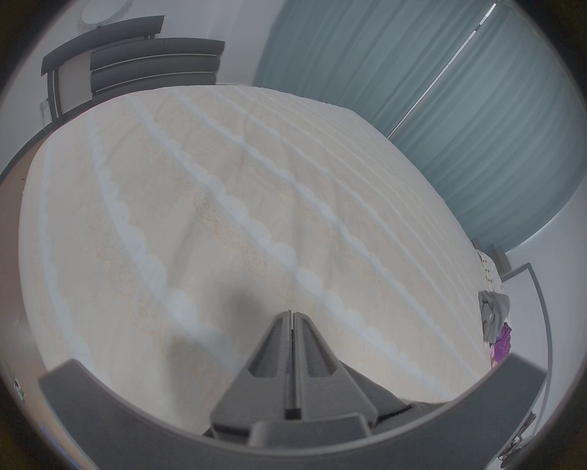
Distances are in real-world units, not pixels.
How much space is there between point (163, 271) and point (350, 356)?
0.488 ft

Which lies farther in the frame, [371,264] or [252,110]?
[252,110]

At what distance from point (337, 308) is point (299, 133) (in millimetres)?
282

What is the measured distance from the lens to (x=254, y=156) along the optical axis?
17.2 cm

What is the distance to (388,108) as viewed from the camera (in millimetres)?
950

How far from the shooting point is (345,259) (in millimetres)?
151

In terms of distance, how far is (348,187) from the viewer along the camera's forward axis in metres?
0.222

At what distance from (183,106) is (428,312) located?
0.477 m

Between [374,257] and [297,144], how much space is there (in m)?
0.199

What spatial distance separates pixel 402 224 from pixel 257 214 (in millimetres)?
255

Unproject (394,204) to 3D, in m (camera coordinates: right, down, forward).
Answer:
(0.201, -0.061, 0.278)

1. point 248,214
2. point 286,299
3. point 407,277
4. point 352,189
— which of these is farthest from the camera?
point 352,189

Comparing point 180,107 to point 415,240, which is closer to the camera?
point 180,107

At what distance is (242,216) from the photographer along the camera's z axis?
0.125m

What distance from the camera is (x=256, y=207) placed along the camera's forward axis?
0.135 metres

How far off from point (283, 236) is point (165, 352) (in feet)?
0.379

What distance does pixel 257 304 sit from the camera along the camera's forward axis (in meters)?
0.098

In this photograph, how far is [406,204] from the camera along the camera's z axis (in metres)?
0.314

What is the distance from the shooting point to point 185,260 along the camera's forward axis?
0.298 ft

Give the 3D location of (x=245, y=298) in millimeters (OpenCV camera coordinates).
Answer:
(-31, 41, 97)

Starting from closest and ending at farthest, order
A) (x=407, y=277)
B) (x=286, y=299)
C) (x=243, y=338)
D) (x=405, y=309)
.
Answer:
1. (x=243, y=338)
2. (x=286, y=299)
3. (x=405, y=309)
4. (x=407, y=277)

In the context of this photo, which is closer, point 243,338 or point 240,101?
point 243,338

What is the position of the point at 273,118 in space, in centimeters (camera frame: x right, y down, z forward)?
(-3.8, -22.0, 25.6)
